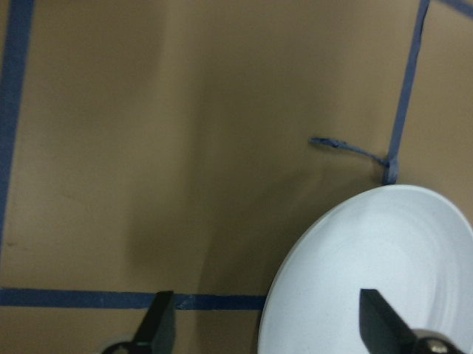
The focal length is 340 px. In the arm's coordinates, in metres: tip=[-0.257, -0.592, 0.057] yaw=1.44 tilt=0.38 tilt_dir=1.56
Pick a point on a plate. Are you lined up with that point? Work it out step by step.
Plate: at (396, 240)
Where the gripper would land: (223, 263)
Error right in the picture: about 0.138 m
Error up in the picture: about 0.001 m
Picture right, in the arm's axes = (cos(yaw), sin(yaw)) = (cos(1.44), sin(1.44)) = (0.130, 0.991)
Picture up, in the arm's axes = (-sin(yaw), cos(yaw)) = (-0.991, 0.130)
Move = error right * picture right + error up * picture up = 0.138 * (0.130, 0.991) + 0.001 * (-0.991, 0.130) = (0.017, 0.137) m
Goal = tip + move = (-0.257, -0.592) + (0.017, 0.137) = (-0.240, -0.455) m
Distance to move = sqrt(0.017^2 + 0.137^2) = 0.138 m
Lined up (within 0.02 m)? 0.138 >= 0.02, so no
